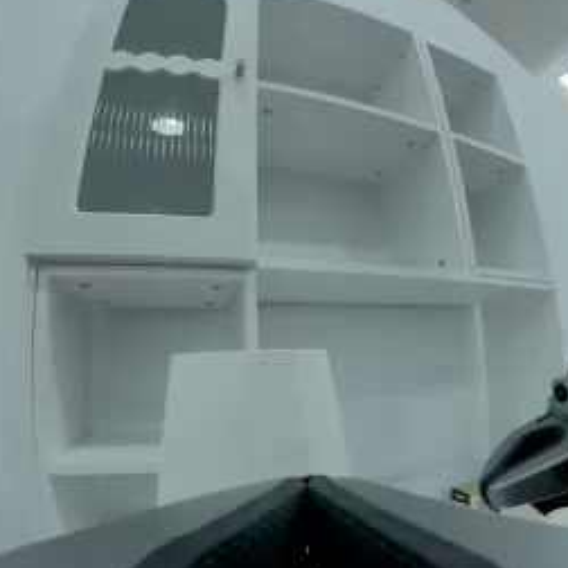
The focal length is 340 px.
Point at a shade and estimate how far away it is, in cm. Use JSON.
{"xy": [246, 420], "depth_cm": 19.6}
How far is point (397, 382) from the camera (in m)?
0.79
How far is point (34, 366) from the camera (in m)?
0.34
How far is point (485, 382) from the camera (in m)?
0.86
